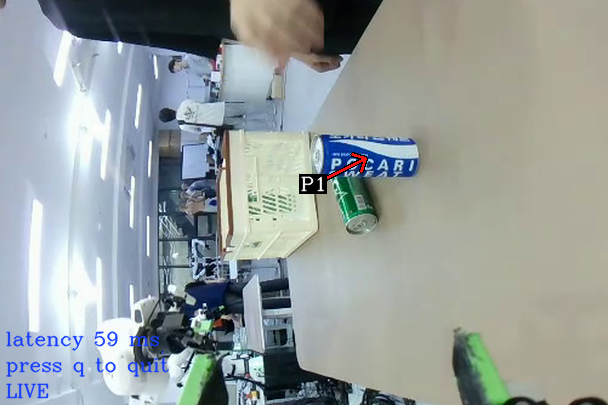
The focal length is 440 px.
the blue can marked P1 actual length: 5.3 inches
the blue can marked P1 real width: 1.8 inches
